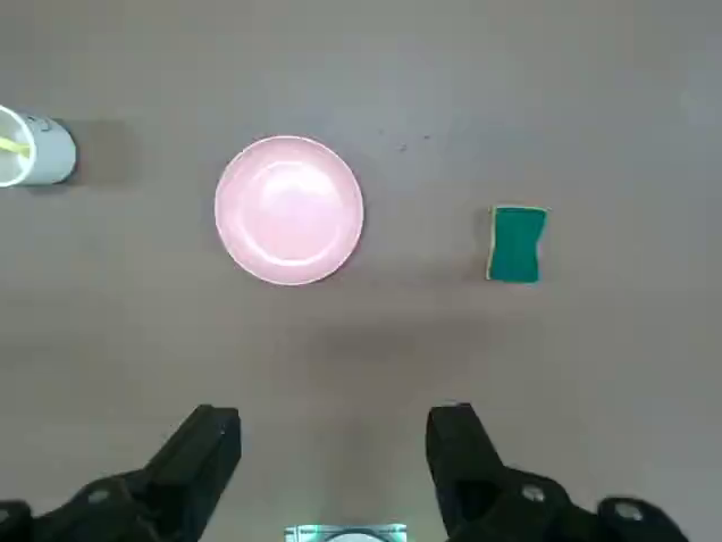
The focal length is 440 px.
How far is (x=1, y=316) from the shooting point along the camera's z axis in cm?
65.1

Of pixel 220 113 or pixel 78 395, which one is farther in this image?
pixel 78 395

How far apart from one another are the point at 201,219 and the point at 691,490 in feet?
2.762

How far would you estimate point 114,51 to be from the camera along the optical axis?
579mm

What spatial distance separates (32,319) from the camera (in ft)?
2.131

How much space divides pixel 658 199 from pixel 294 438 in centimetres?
62.2

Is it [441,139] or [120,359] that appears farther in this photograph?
[120,359]

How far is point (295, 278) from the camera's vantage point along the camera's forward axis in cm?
61.0

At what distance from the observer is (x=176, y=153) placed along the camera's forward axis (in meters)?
0.602

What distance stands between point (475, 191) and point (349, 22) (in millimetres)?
274

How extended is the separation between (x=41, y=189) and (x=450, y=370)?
636 millimetres

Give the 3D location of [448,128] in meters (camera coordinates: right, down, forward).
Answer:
(0.117, -0.189, 0.585)

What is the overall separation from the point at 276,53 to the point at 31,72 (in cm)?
32.8

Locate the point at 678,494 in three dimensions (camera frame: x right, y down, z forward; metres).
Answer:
(0.491, 0.346, 0.666)

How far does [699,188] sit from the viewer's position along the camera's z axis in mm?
587

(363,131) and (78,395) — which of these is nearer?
(363,131)

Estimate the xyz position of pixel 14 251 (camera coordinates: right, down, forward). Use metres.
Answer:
(-0.500, -0.028, 0.632)

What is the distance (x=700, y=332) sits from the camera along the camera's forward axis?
2.034ft

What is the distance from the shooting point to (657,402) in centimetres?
64.2

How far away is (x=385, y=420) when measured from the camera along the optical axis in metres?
0.657

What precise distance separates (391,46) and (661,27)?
0.343 m
